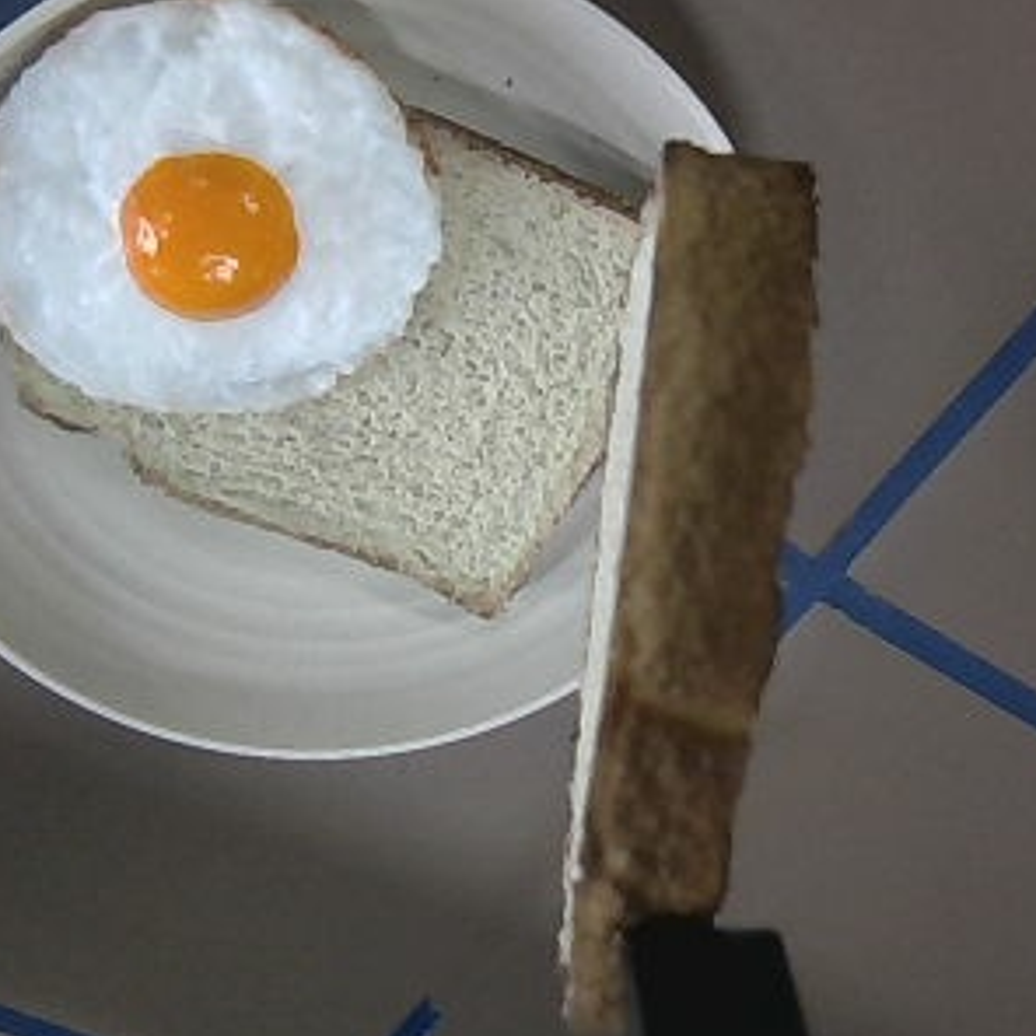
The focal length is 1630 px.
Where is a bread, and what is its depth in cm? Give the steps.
Position in the image: (719, 379)
Edge pixels: (639, 919), (747, 160)
Apparent size = sqrt((747 - 639)^2 + (919 - 160)^2) = 767 px
Actual size ≈ 7.4 cm
Depth = focal length * actual size / apparent size = 1630 * 7.4 / 767 = 15.7 cm
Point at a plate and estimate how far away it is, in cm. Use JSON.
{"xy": [190, 624], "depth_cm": 39.3}
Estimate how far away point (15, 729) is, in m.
0.41
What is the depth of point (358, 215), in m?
0.33
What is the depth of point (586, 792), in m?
0.16
